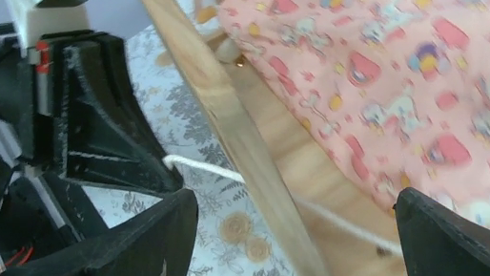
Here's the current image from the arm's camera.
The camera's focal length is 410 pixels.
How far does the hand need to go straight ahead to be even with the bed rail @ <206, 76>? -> 5.8 centimeters
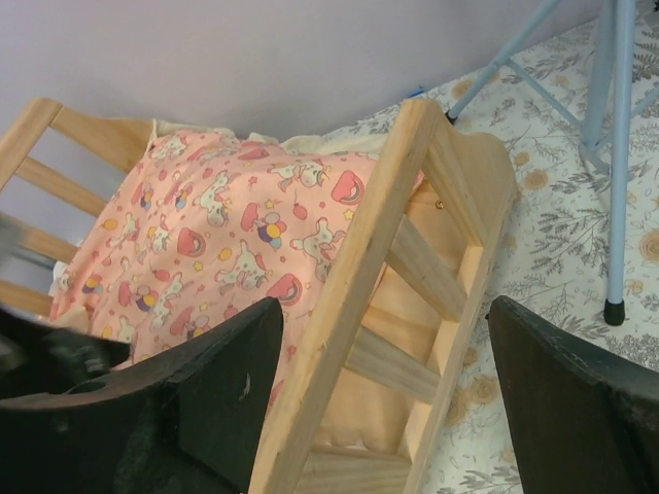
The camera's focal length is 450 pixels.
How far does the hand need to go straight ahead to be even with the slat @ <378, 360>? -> 4.6 centimeters
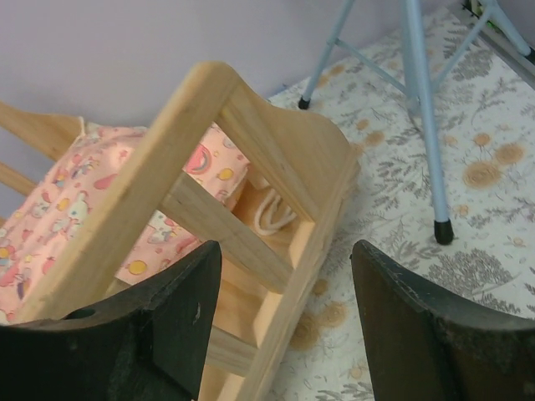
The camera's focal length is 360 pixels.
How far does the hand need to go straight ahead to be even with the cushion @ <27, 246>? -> 12.0 centimeters
